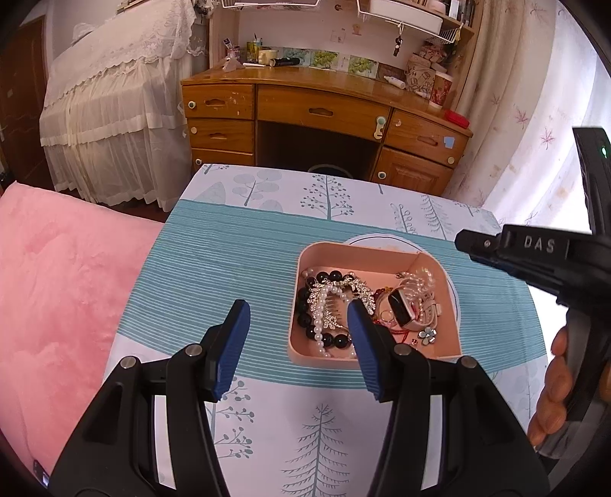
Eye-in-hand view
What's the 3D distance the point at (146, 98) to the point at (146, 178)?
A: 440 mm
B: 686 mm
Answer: A
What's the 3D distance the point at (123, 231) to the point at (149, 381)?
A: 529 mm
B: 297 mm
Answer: A
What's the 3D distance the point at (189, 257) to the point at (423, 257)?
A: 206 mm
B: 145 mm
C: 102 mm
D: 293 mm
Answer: D
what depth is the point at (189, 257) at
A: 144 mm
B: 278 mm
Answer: B
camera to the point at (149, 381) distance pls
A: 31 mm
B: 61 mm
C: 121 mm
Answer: B
